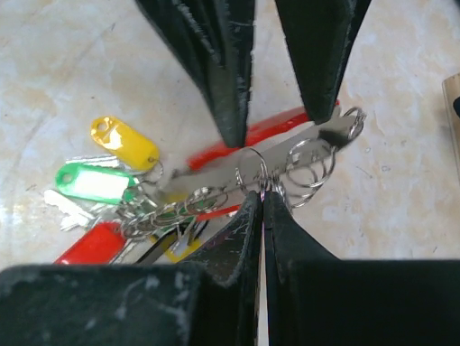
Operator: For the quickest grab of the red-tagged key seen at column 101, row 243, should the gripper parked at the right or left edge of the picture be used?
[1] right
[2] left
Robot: 2
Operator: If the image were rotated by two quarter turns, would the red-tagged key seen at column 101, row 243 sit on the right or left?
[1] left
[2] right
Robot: 2
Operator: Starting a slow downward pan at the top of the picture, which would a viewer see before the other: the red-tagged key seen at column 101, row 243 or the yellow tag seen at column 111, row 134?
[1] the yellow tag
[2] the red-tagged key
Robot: 1
